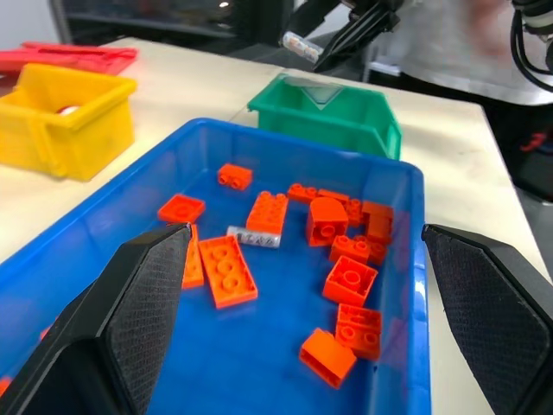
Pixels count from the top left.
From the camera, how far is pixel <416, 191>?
29.2 centimeters
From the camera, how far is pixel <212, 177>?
37.1 centimeters
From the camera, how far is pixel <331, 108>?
46.3 centimeters
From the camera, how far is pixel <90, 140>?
34.9 centimeters
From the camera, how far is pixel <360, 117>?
46.0 centimeters
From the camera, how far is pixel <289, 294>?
25.9 centimeters
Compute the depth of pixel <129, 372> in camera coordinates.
6.2 centimeters
